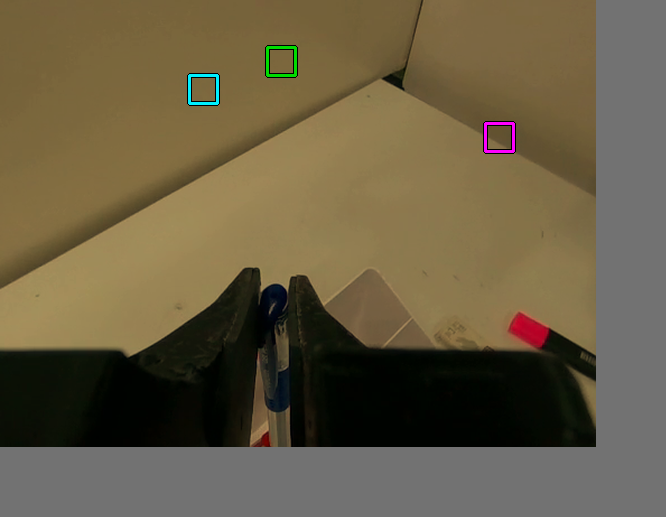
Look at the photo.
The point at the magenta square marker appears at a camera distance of 75.3 cm.
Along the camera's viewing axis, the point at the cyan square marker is 51.4 cm out.
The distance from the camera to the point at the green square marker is 58.3 cm.
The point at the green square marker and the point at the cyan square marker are 12.7 cm apart.
